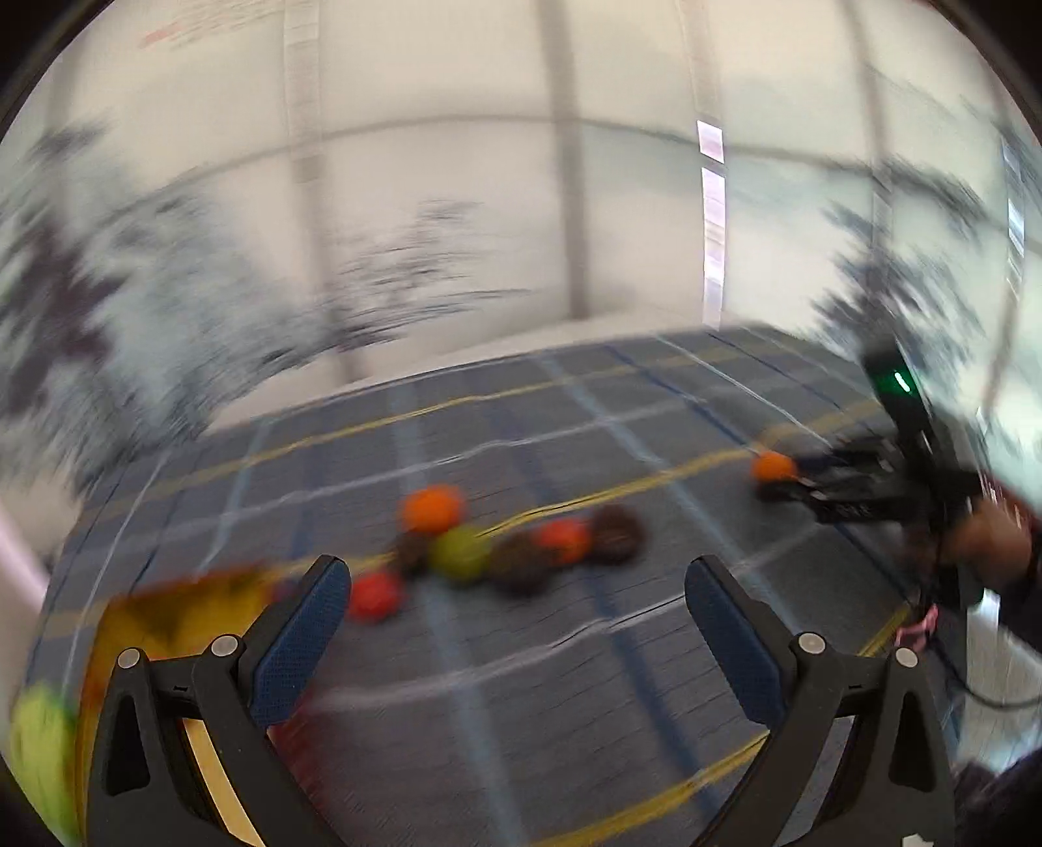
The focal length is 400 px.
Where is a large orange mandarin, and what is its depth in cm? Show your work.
Pixel: (432, 510)
Edges: (401, 509), (464, 509)
Apparent size = 464 - 401 = 63 px
Real size ≈ 4.6 cm
Depth = focal length × real size / apparent size = 400 × 4.6 / 63 = 29.2 cm
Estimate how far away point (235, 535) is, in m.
0.304
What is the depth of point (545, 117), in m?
0.605
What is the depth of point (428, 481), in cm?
35.4
